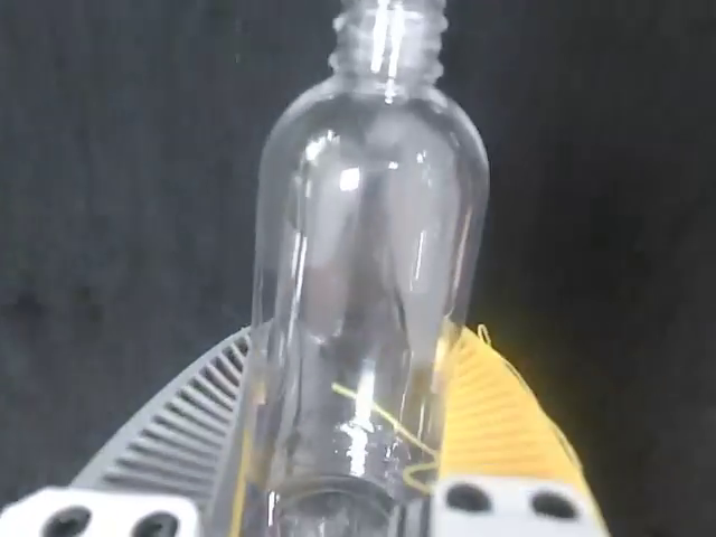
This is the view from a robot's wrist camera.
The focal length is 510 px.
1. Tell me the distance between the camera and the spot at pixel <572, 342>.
123 mm
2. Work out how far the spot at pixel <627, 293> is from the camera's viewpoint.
117 mm
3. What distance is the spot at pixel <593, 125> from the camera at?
100 mm
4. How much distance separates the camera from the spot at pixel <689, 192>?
106 mm
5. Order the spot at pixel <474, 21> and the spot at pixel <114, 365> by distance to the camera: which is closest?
the spot at pixel <474, 21>
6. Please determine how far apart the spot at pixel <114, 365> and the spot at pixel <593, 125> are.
118 mm
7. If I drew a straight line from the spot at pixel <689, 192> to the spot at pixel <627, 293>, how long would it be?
25 mm
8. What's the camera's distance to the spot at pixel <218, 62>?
94 mm
